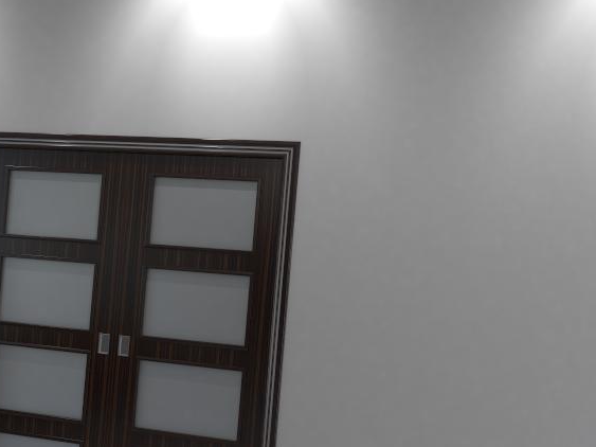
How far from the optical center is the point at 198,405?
4.45m

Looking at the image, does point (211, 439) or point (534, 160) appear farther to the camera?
point (211, 439)

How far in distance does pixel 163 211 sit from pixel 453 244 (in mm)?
1422

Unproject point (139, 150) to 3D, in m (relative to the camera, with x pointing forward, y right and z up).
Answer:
(4.60, -0.78, 0.35)

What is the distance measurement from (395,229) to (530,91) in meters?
0.83

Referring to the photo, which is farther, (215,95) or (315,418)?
(215,95)

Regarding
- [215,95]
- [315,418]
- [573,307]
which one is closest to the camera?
[573,307]

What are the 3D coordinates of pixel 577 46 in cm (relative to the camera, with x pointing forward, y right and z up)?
(407, 119, 75)

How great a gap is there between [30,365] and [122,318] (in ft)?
1.91

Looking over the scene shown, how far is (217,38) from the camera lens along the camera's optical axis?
4544 mm

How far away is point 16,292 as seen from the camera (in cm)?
478

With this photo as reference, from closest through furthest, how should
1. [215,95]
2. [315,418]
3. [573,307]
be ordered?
[573,307] < [315,418] < [215,95]

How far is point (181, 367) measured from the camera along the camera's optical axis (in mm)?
4494

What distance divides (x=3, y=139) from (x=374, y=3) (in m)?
2.00

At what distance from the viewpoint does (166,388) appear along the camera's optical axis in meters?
4.51

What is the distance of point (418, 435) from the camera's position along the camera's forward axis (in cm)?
411

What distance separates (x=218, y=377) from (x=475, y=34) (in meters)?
1.96

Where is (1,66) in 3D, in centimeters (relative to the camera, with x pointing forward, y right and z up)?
(488, -154, 81)

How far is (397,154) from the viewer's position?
4.25 metres

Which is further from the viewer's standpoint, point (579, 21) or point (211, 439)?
point (211, 439)

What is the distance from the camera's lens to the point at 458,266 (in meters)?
4.13

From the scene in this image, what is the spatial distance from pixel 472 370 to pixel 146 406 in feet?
5.20

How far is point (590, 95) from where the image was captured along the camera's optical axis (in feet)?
13.2
